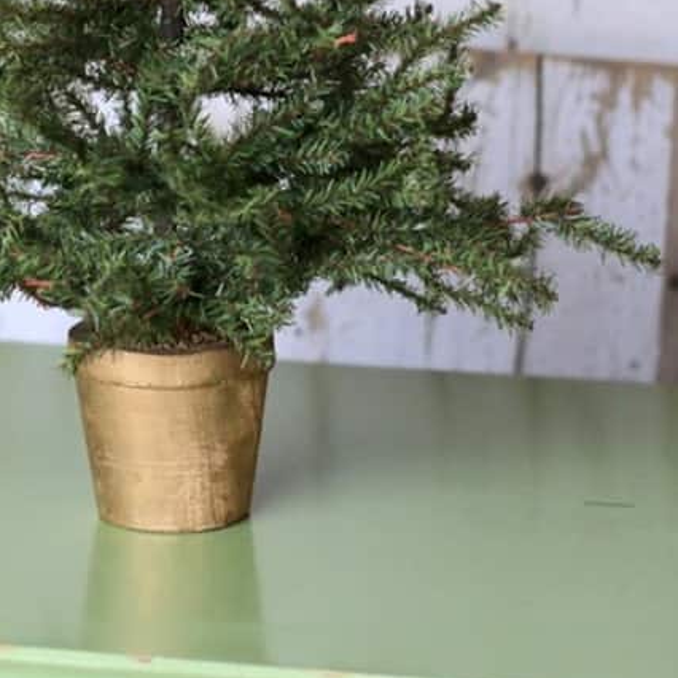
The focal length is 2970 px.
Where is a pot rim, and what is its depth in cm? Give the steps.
Pixel: (164, 365)
Endpoints: (78, 362), (269, 370)
Apparent span = √((269 - 78)² + (370 - 362)²) = 191 px
Actual span ≈ 9.9 cm
Distance from the camera = focal length × actual span / apparent span = 2970 × 9.9 / 191 = 153.9 cm
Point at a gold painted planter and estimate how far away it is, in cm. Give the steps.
Pixel: (172, 435)
Endpoints: (132, 350), (212, 530)
Apparent span = √((212 - 132)² + (530 - 350)²) = 197 px
Actual span ≈ 10.4 cm
Distance from the camera = focal length × actual span / apparent span = 2970 × 10.4 / 197 = 156.8 cm
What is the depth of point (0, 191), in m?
1.562
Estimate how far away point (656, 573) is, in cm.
153.8
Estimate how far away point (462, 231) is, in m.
1.564
